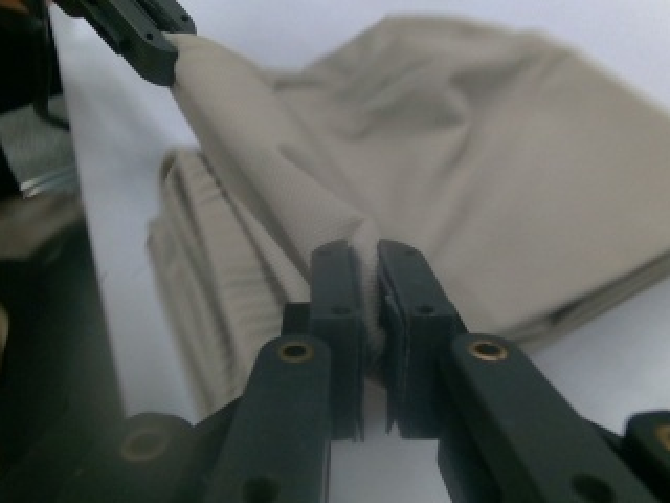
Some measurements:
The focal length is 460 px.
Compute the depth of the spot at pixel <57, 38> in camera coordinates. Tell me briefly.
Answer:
13.5 inches from the camera.
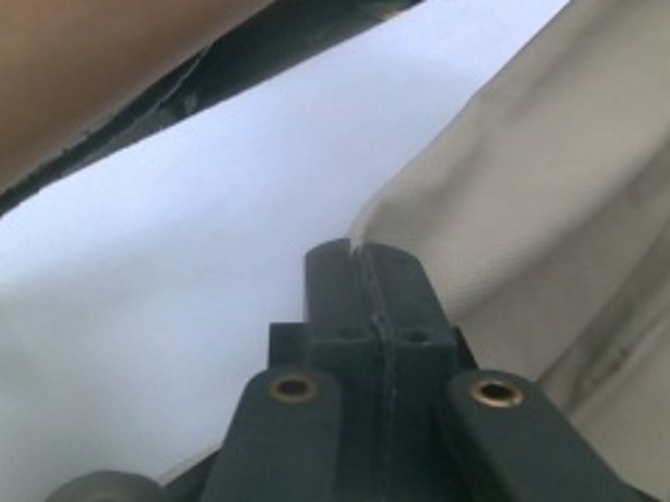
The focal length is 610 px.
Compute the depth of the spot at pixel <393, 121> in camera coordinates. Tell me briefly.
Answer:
15.0 inches from the camera.
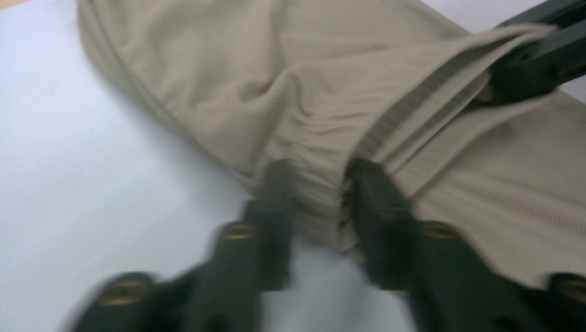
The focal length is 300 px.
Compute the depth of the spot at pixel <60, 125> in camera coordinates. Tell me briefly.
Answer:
5.5 inches from the camera.
